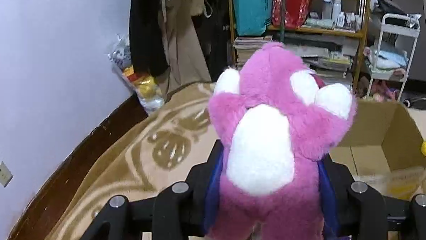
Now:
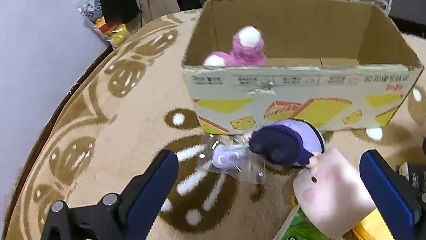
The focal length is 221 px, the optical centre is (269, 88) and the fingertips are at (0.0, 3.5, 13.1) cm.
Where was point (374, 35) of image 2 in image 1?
[397, 129]
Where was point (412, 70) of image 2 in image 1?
out of view
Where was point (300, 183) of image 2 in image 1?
out of view
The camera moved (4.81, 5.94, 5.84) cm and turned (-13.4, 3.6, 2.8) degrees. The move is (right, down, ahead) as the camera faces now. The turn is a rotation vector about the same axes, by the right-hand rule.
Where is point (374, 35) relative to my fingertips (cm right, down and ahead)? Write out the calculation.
In image 1: (397, 129)
Lens distortion: too large to triangulate
Estimated depth ≈ 30.0 cm
Right of the camera ≈ 15.9 cm
Down from the camera ≈ -8.1 cm
From the fingertips = (right, down, depth) - fingertips = (15.9, -8.1, 30.0) - (0.0, 3.5, 13.1) = (15.9, -11.6, 16.9) cm
Between the fingers? no
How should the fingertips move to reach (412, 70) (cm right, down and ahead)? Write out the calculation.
In image 1: out of view, so can't triangulate
Estimated depth ≈ 19.5 cm
Right of the camera ≈ 14.9 cm
Down from the camera ≈ -1.9 cm
From the fingertips = (right, down, depth) - fingertips = (14.9, -1.9, 19.5) - (0.0, 3.5, 13.1) = (14.9, -5.4, 6.4) cm
Between the fingers? no
